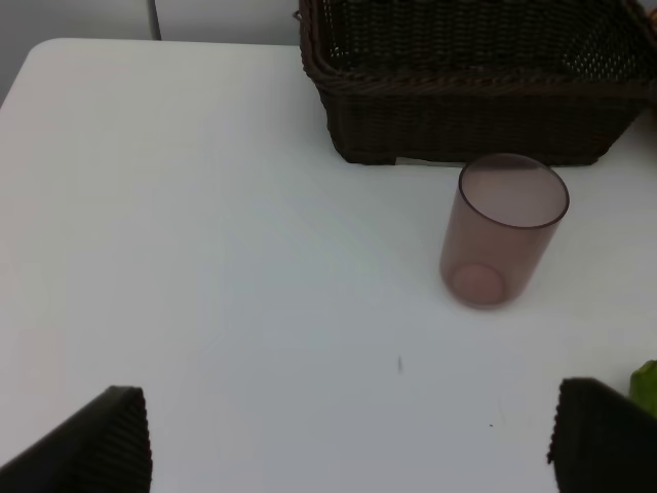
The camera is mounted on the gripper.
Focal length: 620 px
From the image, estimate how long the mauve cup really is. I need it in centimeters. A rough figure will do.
11 cm.
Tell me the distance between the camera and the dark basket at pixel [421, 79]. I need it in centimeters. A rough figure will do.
46 cm.
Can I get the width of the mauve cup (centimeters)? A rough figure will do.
6 cm.
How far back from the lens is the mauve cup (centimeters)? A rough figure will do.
42 cm.
